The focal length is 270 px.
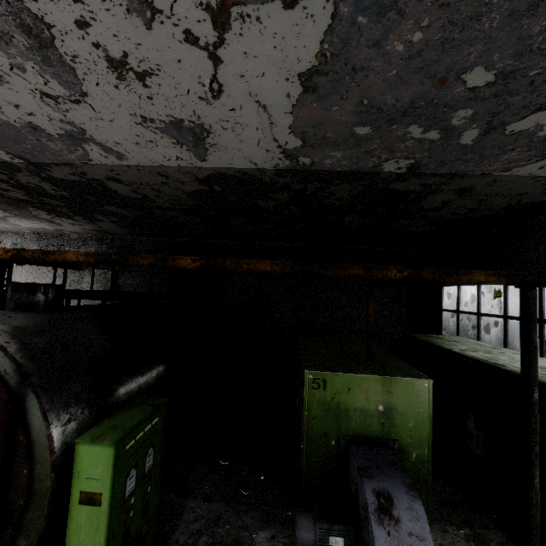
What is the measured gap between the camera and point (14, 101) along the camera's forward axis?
13.6 feet

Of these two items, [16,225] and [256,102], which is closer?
[256,102]

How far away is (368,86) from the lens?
136 inches

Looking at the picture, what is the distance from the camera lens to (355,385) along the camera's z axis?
442 cm

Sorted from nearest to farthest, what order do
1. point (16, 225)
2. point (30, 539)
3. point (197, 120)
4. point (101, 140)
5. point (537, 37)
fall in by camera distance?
point (537, 37) → point (30, 539) → point (197, 120) → point (101, 140) → point (16, 225)

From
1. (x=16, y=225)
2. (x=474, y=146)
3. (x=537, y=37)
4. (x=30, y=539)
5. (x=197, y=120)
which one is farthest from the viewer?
(x=16, y=225)

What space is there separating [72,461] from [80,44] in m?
4.89

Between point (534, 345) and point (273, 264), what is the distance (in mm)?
2489

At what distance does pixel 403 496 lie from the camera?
3322mm

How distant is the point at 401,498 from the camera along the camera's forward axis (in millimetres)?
3295

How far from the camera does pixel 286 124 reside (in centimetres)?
431

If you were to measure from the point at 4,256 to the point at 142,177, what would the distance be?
451 cm

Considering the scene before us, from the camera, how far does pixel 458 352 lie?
22.3 ft

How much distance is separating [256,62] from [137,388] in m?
5.28

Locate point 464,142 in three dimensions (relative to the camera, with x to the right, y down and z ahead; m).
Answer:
(3.18, -2.17, 4.53)

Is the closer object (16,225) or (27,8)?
(27,8)

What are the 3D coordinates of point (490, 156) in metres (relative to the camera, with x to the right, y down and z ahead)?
(3.92, -2.10, 4.93)

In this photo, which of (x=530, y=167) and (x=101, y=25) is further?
(x=530, y=167)

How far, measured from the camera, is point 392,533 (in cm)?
303

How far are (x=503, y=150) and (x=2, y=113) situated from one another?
27.6 ft

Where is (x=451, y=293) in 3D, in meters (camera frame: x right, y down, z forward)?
(50.04, 5.61, 76.44)

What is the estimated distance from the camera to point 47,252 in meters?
2.82

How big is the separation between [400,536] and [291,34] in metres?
5.51
